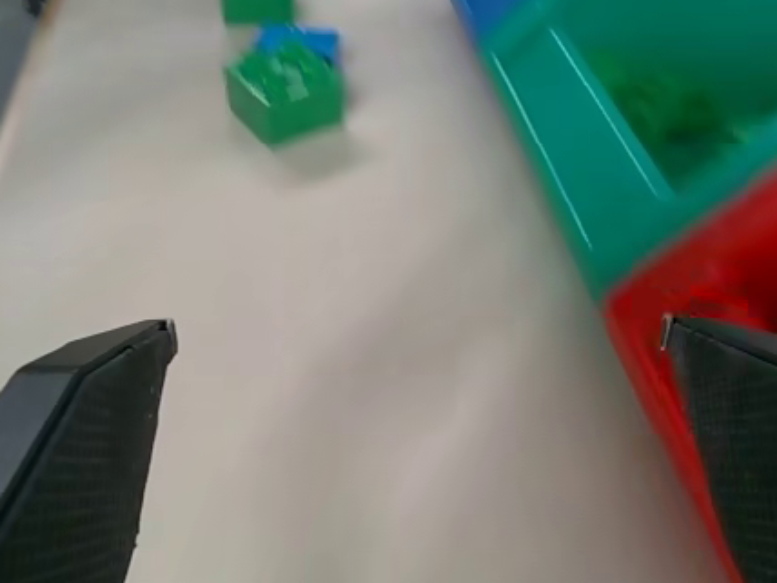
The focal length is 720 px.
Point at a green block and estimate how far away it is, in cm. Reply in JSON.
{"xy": [284, 93], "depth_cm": 24.9}
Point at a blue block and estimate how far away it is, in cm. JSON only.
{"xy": [320, 39], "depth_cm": 28.0}
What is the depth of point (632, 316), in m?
0.166
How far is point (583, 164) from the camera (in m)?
0.200
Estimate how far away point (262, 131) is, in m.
0.257
